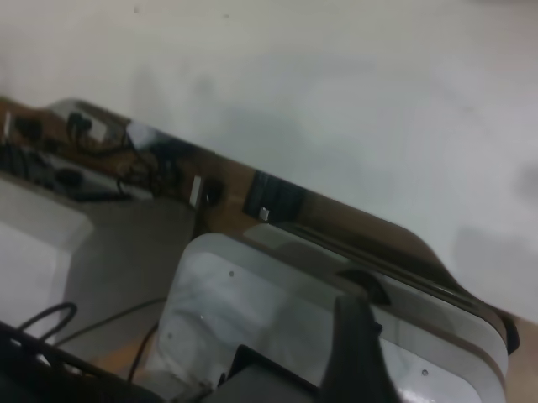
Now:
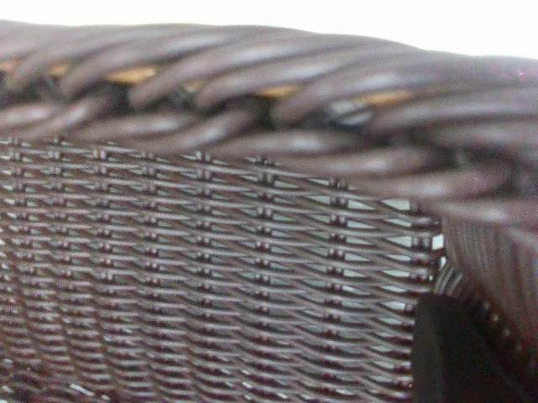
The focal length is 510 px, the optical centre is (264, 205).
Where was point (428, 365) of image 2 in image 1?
on the gripper
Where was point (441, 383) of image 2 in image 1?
on the gripper
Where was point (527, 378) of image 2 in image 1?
on the gripper
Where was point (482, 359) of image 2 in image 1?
on the gripper
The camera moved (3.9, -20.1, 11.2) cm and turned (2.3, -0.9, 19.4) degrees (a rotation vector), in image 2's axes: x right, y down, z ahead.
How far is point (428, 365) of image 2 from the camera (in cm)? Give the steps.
Same point in image 1: it moves with the camera, so can't triangulate
Depth by eye: about 10.8 cm
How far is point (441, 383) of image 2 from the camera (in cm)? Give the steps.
Same point in image 1: it moves with the camera, so can't triangulate
Depth by eye: about 8.9 cm
